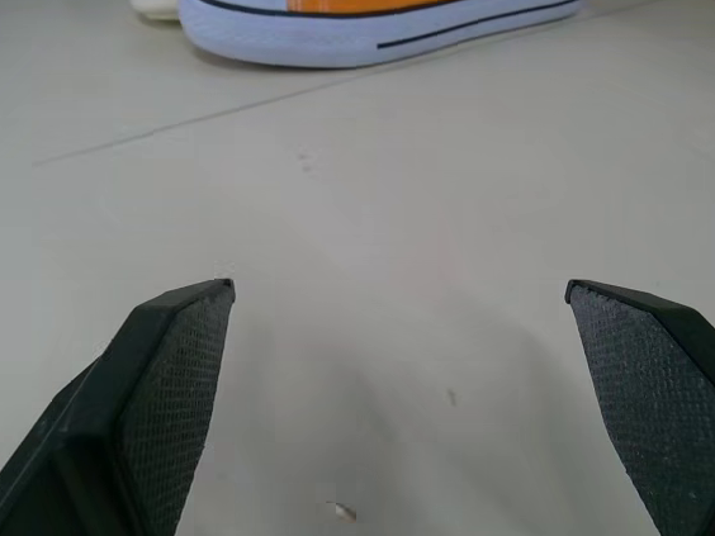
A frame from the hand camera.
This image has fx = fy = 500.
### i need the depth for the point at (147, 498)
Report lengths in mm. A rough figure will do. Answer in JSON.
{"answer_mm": 64}

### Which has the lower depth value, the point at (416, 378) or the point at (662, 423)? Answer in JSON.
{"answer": "point at (662, 423)"}

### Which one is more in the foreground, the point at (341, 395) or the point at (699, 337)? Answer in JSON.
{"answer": "point at (699, 337)"}

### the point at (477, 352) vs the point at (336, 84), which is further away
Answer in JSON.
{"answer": "point at (336, 84)"}

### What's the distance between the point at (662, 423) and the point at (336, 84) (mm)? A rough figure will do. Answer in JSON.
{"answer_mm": 234}

